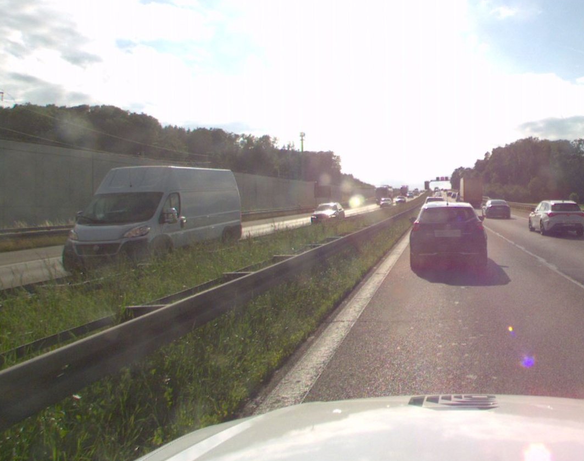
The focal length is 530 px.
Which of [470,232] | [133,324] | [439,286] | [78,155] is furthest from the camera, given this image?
[78,155]

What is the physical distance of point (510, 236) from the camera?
19673 mm

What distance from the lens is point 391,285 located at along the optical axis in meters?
9.49

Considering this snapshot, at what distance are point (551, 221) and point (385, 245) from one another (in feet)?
25.5

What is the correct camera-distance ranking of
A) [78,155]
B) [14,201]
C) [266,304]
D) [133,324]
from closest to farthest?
[133,324] → [266,304] → [14,201] → [78,155]

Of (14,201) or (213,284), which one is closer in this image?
(213,284)

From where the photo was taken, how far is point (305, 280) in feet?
28.0

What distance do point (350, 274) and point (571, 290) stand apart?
4.16 metres

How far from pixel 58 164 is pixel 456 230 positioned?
34996mm

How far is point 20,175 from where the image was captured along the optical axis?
124ft

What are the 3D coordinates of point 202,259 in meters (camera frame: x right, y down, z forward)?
(-1.07, 0.38, 7.94)

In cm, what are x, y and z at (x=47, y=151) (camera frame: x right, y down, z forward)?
(-1464, -513, 3968)

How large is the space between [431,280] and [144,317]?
6057mm

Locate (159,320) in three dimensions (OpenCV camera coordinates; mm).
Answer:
(-909, 663, 4559)

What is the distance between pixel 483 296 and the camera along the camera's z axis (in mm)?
7959

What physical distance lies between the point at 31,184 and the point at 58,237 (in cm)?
841

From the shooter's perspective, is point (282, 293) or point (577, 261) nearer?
point (282, 293)

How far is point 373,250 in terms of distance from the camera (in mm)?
14002

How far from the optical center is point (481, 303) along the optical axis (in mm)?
7354

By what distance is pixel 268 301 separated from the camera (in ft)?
23.4

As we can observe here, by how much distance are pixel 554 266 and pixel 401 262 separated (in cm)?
374

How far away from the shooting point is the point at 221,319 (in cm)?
571

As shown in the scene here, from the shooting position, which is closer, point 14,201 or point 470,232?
point 470,232
